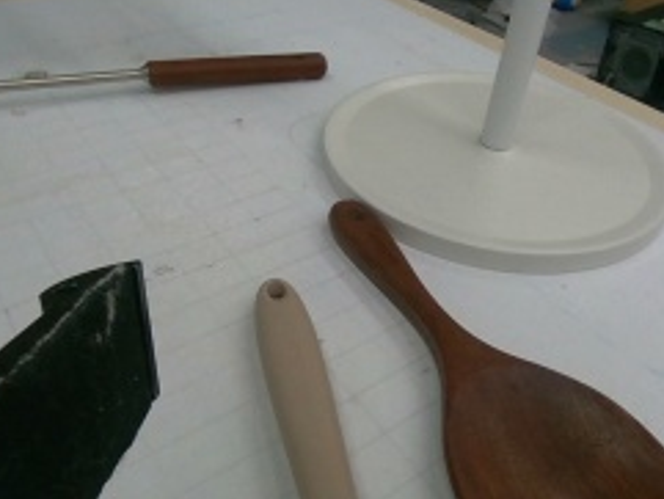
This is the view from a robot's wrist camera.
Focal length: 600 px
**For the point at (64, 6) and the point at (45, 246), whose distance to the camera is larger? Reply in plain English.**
Farther: the point at (64, 6)

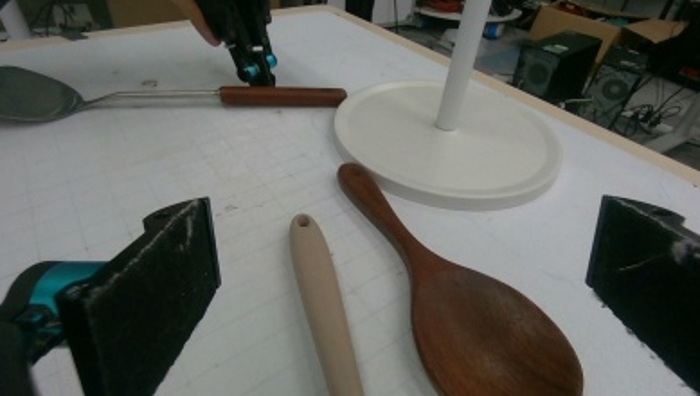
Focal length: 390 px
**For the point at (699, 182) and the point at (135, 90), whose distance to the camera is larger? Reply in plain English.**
Farther: the point at (135, 90)

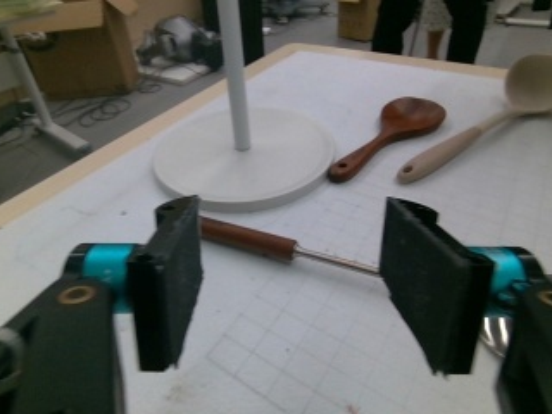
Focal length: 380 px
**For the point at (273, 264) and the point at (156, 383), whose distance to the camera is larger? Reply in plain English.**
Farther: the point at (273, 264)

